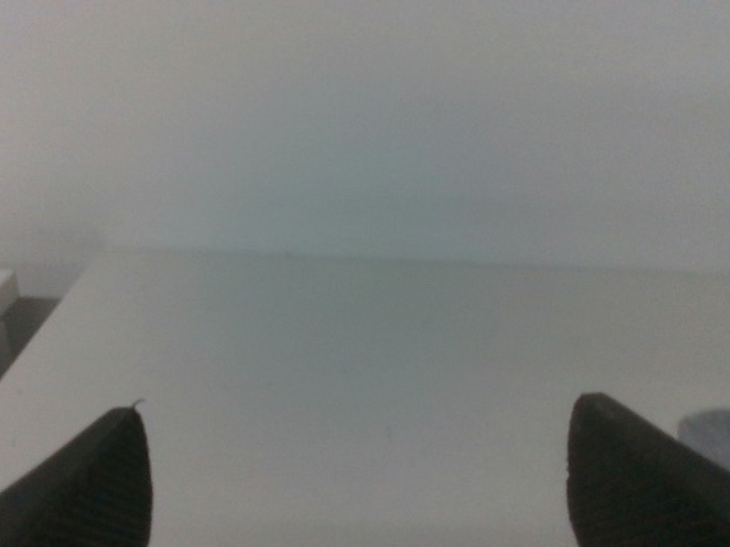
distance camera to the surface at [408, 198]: 62.9 cm
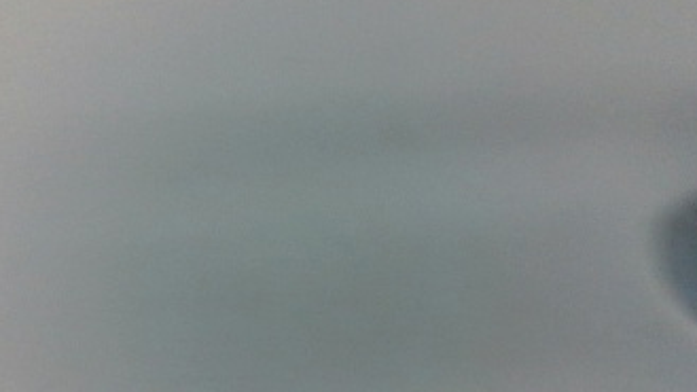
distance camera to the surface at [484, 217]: 42.8 cm
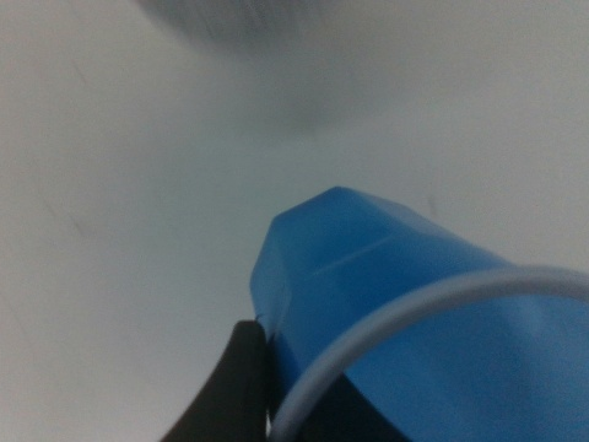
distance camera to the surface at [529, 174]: 23.9 cm
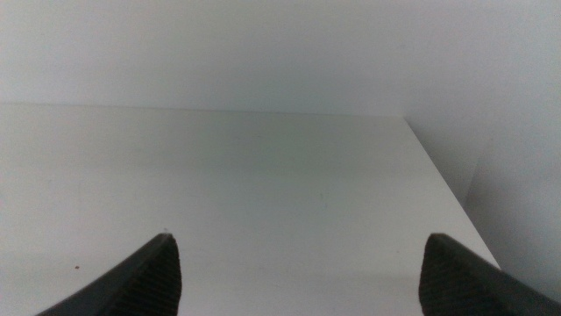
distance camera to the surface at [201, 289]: 31.7 cm
